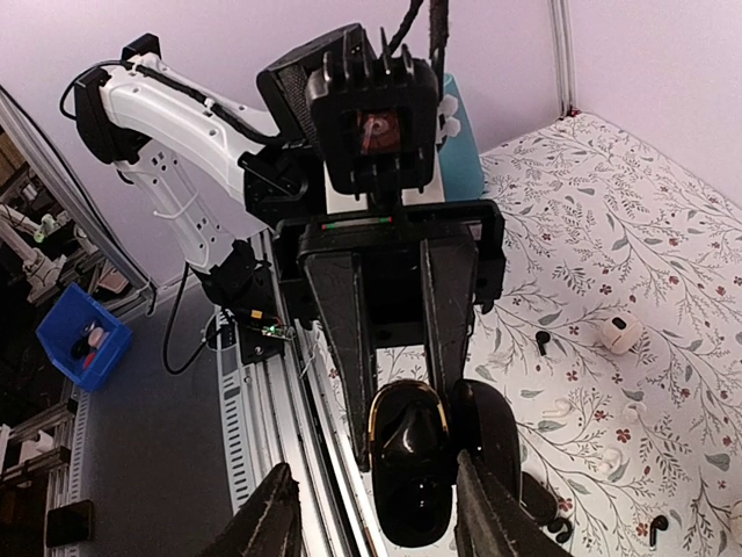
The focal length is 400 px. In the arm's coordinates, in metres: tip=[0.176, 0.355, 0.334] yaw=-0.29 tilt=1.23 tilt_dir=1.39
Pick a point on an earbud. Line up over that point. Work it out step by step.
Earbud: pixel (562, 406)
Going straight down, the gripper lands at: (388, 486)
Gap right in the image ≈ 0.114 m
Gap up in the image ≈ 0.135 m
Image right, in the arm's axes = (cos(yaw), sin(yaw)) = (cos(-0.29), sin(-0.29)) = (0.958, -0.286)
Image up, in the arm's axes = (-sin(yaw), cos(yaw)) = (0.286, 0.958)
Move = gap right × image right + gap up × image up = 0.114 × (0.958, -0.286) + 0.135 × (0.286, 0.958) = (0.148, 0.097) m
Target = tip + move = (0.176, 0.355) + (0.148, 0.097) = (0.324, 0.452) m
Distance to move = √(0.148² + 0.097²) = 0.177 m
Already lined up (within 0.02 m)? 0.177 ≥ 0.02, so no
